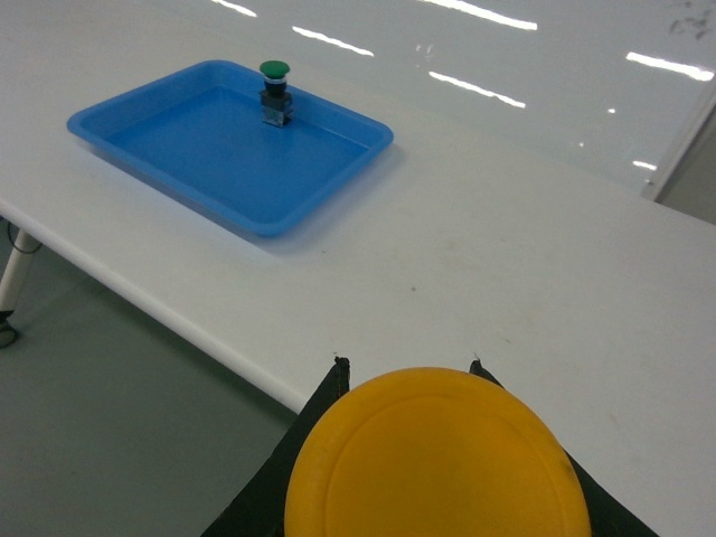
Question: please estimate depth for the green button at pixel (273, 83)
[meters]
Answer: Estimated at 0.566 metres.

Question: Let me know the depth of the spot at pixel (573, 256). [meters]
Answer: I'd say 0.506 metres.

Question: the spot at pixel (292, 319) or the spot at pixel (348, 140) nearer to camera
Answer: The spot at pixel (292, 319).

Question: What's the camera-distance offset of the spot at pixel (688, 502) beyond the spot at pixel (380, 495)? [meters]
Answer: That's about 0.276 metres.

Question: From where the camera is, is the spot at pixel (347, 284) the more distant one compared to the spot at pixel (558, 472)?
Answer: yep

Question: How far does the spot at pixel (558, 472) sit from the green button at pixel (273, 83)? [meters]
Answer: My estimate is 0.595 metres.

